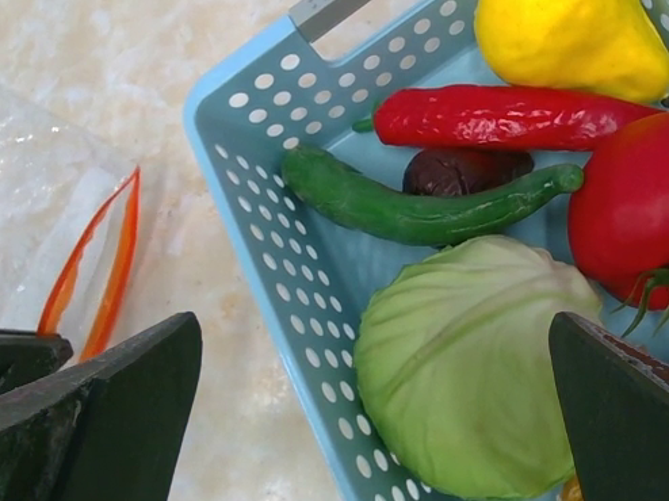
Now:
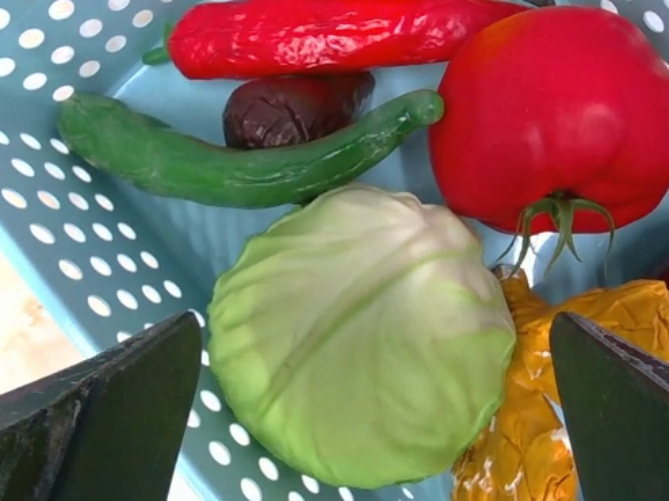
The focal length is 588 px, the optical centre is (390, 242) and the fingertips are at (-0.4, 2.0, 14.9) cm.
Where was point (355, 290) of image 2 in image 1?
[482, 307]
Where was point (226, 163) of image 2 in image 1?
[400, 202]
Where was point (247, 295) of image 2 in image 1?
[395, 300]
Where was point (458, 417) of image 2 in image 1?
[552, 443]
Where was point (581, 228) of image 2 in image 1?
out of view
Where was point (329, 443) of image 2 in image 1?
[436, 434]
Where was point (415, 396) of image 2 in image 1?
[515, 406]
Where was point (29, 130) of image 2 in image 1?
[262, 165]
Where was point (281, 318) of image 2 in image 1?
[418, 320]
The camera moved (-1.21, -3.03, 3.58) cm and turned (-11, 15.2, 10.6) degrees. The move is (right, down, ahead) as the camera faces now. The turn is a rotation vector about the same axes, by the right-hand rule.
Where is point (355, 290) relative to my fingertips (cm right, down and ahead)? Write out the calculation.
Same point in image 1: (482, 307)
Lens distortion: small
Without the rotation = (482, 307) rotated by (11, -15.2, -10.6) degrees = (325, 190)
Disparity in y = 190 - 290 = -100 px
Pixels from centre = 190 - 242 = -52 px
Depth = (focal length · move down - pixels from centre · move ahead) / disparity = (588 · (-3.03) - (-52) · 3.58) / (-100) = (-1781.64 - (-186.16)) / (-100) = -1595.48 / (-100) = 16.0 cm
Right of the camera = (x - centre x) · depth / focal length = (355 - 390) · 16.0 / 588 = -1.0 cm
Down from the camera = (y - centre y) · depth / focal length = (290 - 242) · 16.0 / 588 = 1.3 cm
From the fingertips = (right, down, depth) - fingertips = (-1.0, 1.3, 16.0) - (-0.4, 2.0, 14.9) = (-0.6, -0.7, 1.1) cm
Would closing now pinch that exact spot? maybe
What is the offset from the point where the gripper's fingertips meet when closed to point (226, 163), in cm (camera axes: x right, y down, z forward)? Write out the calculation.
Same point in image 1: (400, 202)
Lens distortion: small
Without the rotation = (400, 202) rotated by (11, -15.2, -10.6) degrees = (220, 96)
Disparity in y = 96 - 163 = -67 px
Pixels from centre = 96 - 242 = -146 px
Depth = (focal length · move down - pixels from centre · move ahead) / disparity = (588 · (-3.03) - (-146) · 3.58) / (-67) = (-1781.64 - (-522.68)) / (-67) = -1258.96 / (-67) = 18.8 cm
Right of the camera = (x - centre x) · depth / focal length = (226 - 390) · 18.8 / 588 = -5.2 cm
Down from the camera = (y - centre y) · depth / focal length = (163 - 242) · 18.8 / 588 = -2.5 cm
From the fingertips = (right, down, depth) - fingertips = (-5.2, -2.5, 18.8) - (-0.4, 2.0, 14.9) = (-4.8, -4.5, 3.9) cm
Would closing now pinch that exact spot? no
